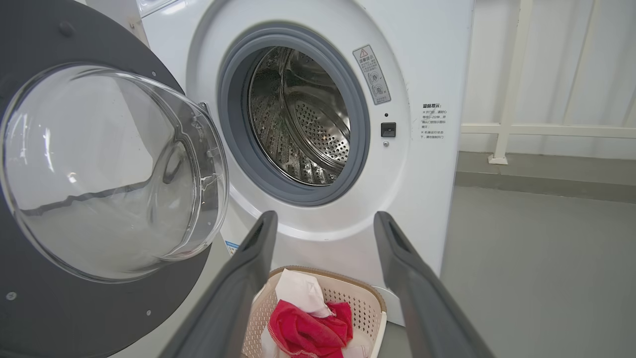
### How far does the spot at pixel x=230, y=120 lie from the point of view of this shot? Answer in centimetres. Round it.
About 55 cm from the camera.

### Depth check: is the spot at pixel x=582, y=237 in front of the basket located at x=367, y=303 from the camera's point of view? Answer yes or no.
No

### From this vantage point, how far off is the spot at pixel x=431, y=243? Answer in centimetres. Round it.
Roughly 43 cm.

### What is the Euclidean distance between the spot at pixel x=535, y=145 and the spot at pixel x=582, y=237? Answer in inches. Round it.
About 23 in, straight-line.

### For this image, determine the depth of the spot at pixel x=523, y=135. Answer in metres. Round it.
About 1.17 m.

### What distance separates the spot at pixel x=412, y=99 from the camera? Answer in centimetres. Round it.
I'd estimate 34 cm.

